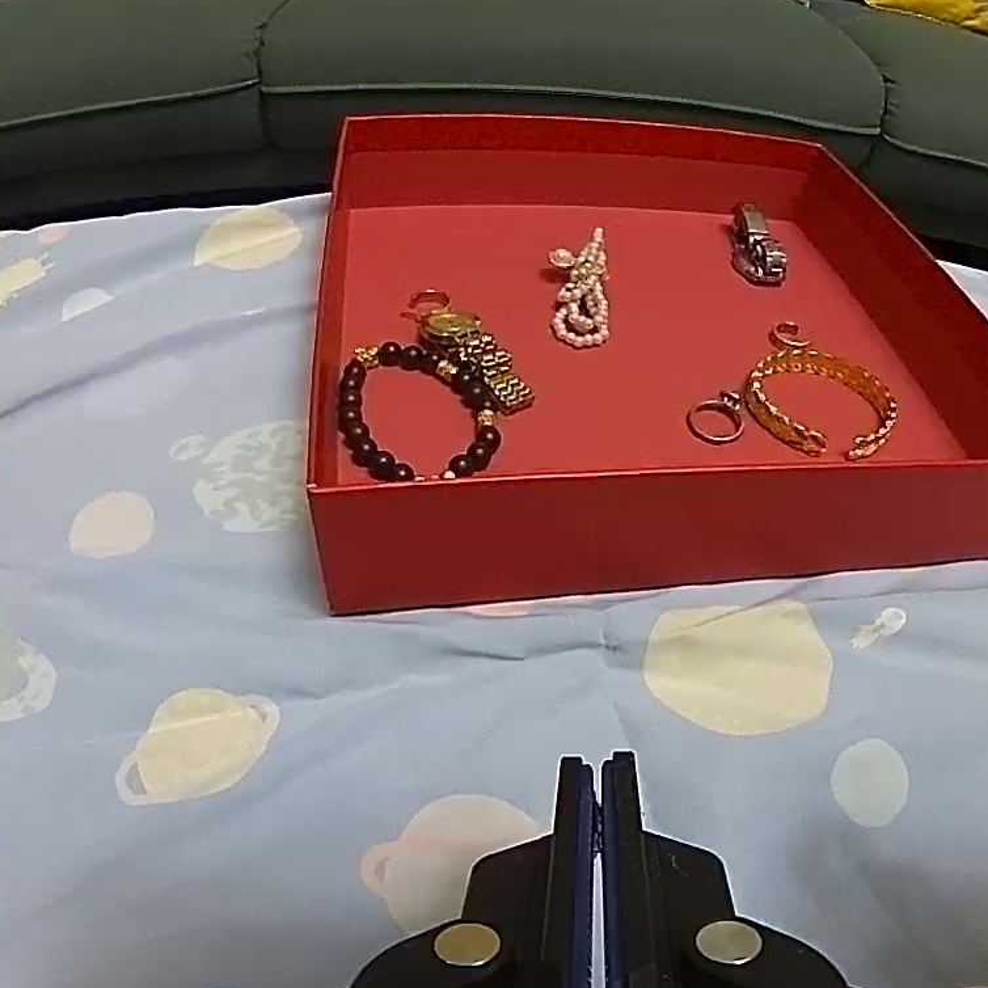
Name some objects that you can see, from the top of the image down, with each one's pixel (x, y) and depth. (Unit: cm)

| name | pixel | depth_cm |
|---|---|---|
| gold bracelet | [793, 354] | 31.0 |
| black bead bracelet | [467, 383] | 27.1 |

